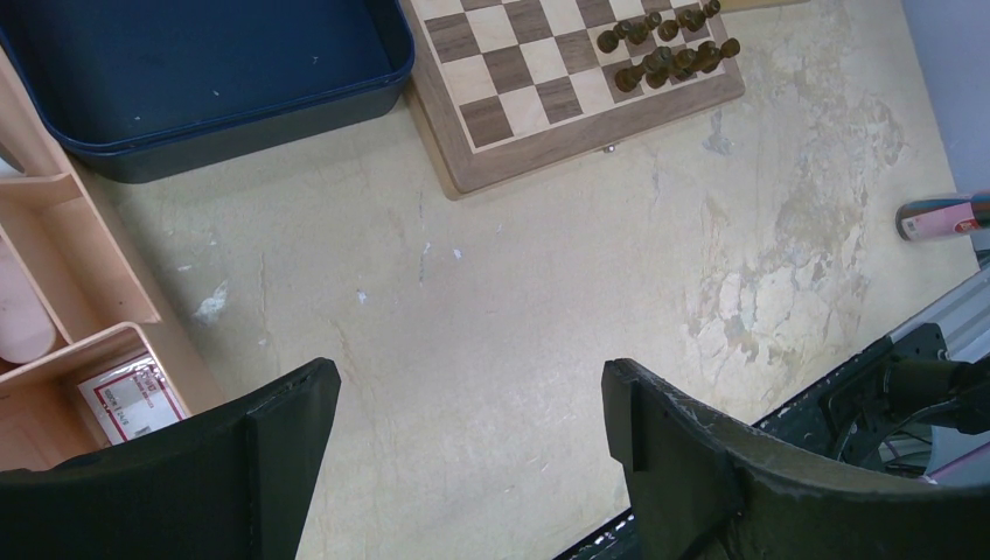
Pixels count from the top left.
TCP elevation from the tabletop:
192 mm.
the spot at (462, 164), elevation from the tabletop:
25 mm.
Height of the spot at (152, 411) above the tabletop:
16 mm.
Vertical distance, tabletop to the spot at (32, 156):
35 mm.
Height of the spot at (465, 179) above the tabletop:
25 mm.
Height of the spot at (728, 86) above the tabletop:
25 mm.
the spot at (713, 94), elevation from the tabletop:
24 mm.
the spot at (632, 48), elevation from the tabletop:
25 mm.
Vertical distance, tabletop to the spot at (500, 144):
25 mm.
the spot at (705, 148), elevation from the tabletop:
0 mm.
